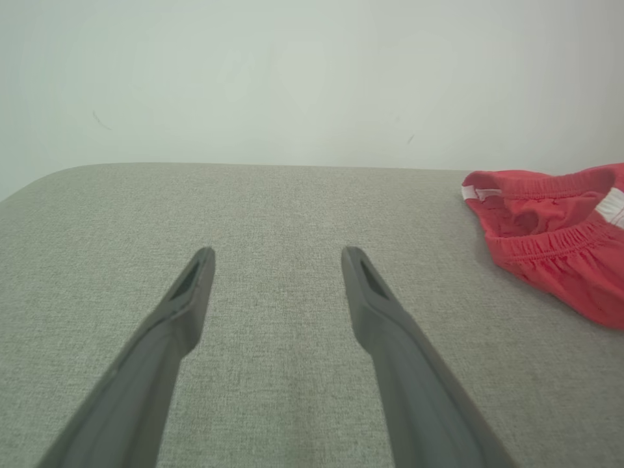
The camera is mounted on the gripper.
Question: Which would the camera see as farther away: the point at [151, 32] or the point at [181, 422]?
(A) the point at [151, 32] (B) the point at [181, 422]
Answer: (A) the point at [151, 32]

Question: What depth does the camera see the point at [326, 361] at?
(A) 7.0 cm (B) 31.5 cm (C) 19.1 cm (D) 11.6 cm
Answer: (C) 19.1 cm

Question: For this image, determine the depth of the point at [431, 194].
(A) 38.9 cm (B) 68.1 cm
Answer: (A) 38.9 cm

Question: Depth check: which is nearer the camera, the point at [72, 354] or the point at [570, 295]?
(A) the point at [72, 354] (B) the point at [570, 295]
Answer: (A) the point at [72, 354]

